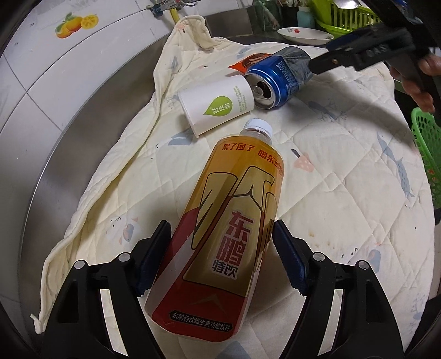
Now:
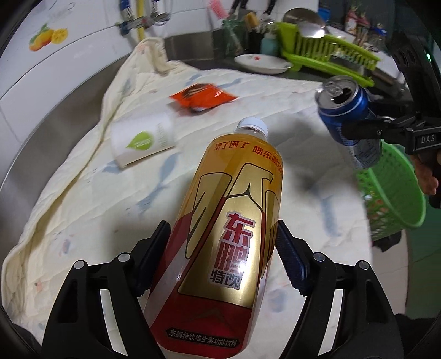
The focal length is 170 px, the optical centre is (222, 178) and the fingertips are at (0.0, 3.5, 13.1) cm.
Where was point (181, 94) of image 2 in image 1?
[240, 64]
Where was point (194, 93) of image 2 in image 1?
[255, 62]
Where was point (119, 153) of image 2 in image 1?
[194, 122]
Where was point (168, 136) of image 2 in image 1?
[247, 100]
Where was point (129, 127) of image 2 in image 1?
[201, 94]
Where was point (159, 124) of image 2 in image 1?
[236, 88]
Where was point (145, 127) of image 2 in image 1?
[221, 92]
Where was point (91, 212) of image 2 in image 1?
[159, 189]
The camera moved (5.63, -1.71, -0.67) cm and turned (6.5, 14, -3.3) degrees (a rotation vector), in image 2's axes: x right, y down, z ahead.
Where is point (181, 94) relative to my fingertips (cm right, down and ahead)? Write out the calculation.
In image 1: (240, 64)
Lens distortion: too large to triangulate
Depth by eye ~ 29.0 cm
Right of the camera ~ -7.8 cm
Down from the camera ~ -16.0 cm
Offset = (right, down, depth) - fingertips = (-7.8, -16.0, 29.0) - (0.0, 3.5, 13.1) = (-7.8, -19.5, 15.9) cm
Would closing now pinch that exact spot? no
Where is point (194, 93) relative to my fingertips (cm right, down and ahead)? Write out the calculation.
In image 1: (255, 62)
Lens distortion: too large to triangulate
Depth by eye ~ 28.5 cm
Right of the camera ~ -5.1 cm
Down from the camera ~ -15.8 cm
Offset = (right, down, depth) - fingertips = (-5.1, -15.8, 28.5) - (0.0, 3.5, 13.1) = (-5.1, -19.3, 15.4) cm
Would closing now pinch that exact spot? no
